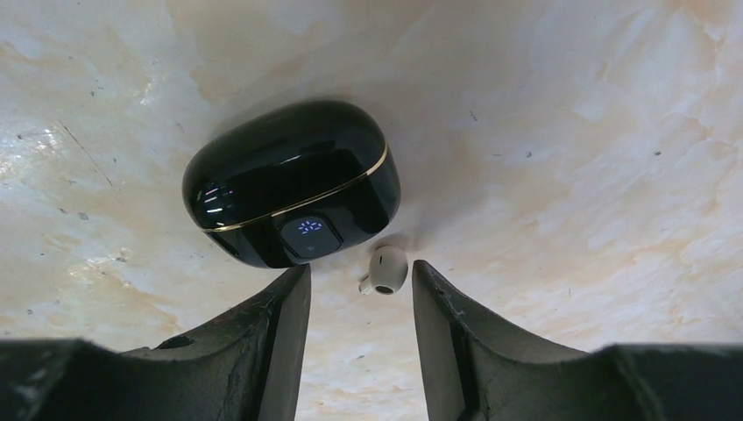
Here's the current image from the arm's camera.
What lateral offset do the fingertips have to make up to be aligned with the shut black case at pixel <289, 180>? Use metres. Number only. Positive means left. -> 0.015
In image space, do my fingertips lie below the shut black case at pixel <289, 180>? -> yes
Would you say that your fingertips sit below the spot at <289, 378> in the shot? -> no
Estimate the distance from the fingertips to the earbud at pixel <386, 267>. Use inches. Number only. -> 0.4
